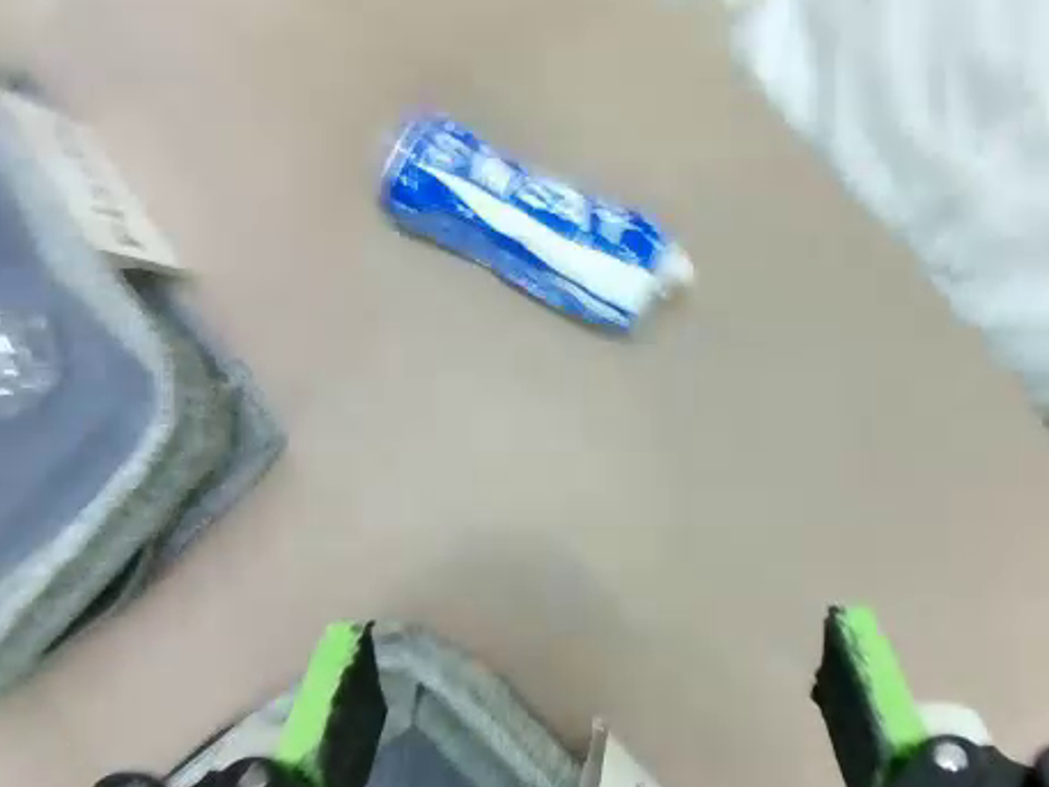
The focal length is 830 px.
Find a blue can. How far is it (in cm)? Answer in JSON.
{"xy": [531, 251], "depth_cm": 35.1}
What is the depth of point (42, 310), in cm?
34.6
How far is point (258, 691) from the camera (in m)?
0.333
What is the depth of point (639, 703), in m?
0.357
